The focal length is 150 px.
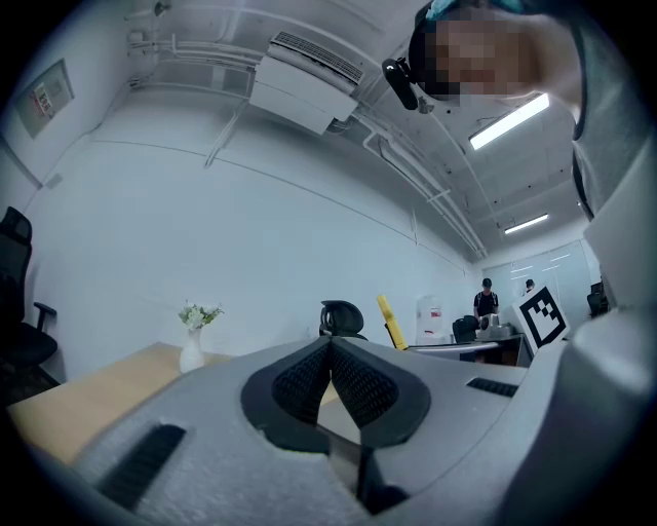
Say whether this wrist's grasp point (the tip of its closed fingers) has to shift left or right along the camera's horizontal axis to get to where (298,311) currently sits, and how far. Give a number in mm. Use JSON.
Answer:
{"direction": "left", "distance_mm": 215}

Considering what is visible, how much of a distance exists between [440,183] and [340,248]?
198.8 cm

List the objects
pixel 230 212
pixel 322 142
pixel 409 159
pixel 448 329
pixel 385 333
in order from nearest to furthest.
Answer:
pixel 230 212 → pixel 385 333 → pixel 409 159 → pixel 322 142 → pixel 448 329

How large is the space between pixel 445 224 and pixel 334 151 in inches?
126.25

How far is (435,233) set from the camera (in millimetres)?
2693

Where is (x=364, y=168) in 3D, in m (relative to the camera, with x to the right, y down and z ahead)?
(0.537, -1.299, 2.005)

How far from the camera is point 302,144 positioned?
5.066 ft

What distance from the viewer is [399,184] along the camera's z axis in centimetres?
244.7

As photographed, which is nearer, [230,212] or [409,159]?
[230,212]

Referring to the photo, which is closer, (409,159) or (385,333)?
(385,333)

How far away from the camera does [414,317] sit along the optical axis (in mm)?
1693

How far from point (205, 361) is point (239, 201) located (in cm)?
106.5

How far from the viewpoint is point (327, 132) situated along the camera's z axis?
1615mm

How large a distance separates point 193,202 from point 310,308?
1.157 metres

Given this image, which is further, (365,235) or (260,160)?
(365,235)

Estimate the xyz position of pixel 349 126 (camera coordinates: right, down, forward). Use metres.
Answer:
(0.247, -1.483, 1.409)

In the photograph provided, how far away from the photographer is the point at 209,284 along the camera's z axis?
82.4cm

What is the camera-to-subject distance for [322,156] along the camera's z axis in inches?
64.81

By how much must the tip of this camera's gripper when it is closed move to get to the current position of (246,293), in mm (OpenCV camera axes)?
(-529, 166, 815)

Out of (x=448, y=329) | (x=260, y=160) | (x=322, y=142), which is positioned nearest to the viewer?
(x=260, y=160)

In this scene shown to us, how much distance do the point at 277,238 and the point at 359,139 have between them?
196.7 cm

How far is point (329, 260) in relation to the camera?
4.265 feet

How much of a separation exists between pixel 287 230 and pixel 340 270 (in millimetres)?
551

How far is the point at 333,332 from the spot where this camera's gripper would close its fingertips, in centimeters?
72.0

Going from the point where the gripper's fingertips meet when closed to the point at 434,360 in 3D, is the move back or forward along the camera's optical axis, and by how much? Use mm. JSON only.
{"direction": "back", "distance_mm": 48}

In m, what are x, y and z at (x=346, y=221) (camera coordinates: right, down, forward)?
(0.192, -0.385, 1.527)

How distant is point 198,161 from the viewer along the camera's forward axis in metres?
0.928
